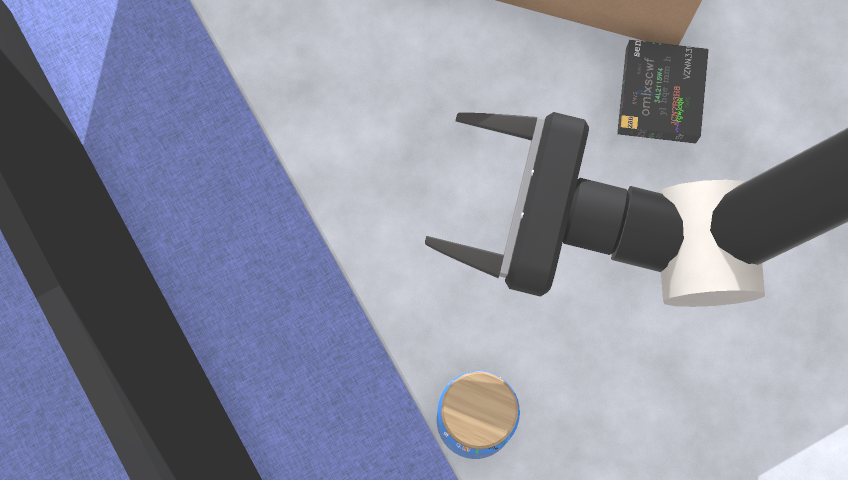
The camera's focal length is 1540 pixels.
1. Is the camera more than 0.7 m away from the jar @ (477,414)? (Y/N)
Y
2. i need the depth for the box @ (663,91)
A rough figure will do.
Approximately 1.3 m
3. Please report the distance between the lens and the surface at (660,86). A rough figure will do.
Approximately 1.3 m
